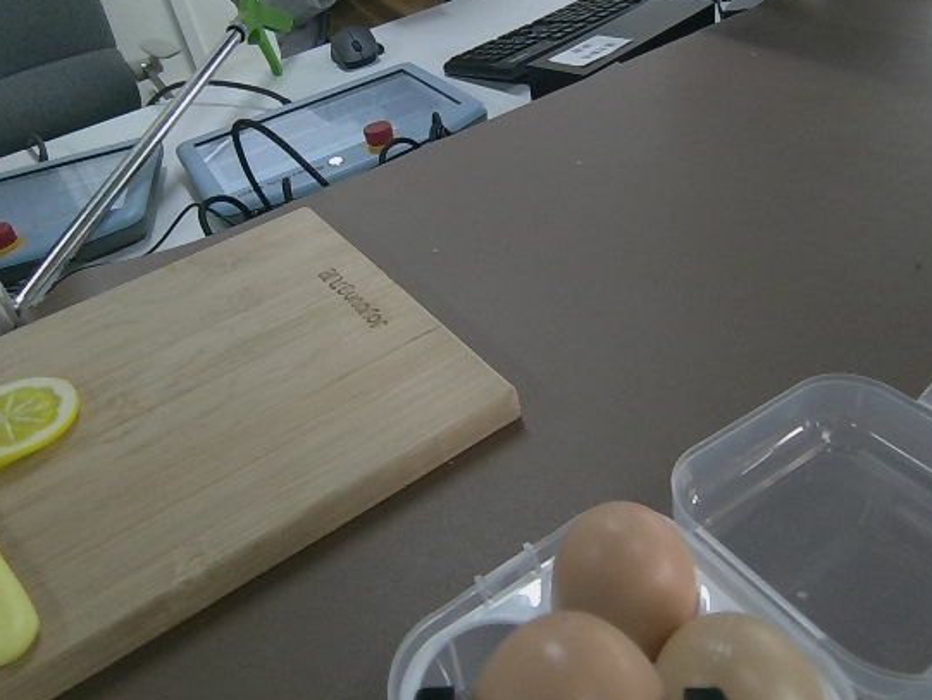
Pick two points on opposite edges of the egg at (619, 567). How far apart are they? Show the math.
True span ≈ 4.2 cm
Opposite edges: (562, 539), (696, 606)
Span in pixels = √((696 − 562)² + (606 − 539)²) = 150 px
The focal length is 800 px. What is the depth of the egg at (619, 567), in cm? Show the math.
Depth = focal length × true span ÷ span in pixels = 800 × 4.2 ÷ 150 = 22.4 cm
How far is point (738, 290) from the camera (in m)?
0.405
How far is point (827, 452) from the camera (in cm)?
31.1
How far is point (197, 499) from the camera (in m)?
0.319
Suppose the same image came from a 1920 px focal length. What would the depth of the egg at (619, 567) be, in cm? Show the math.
Depth = focal length × true span ÷ span in pixels = 1920 × 4.2 ÷ 150 = 53.8 cm
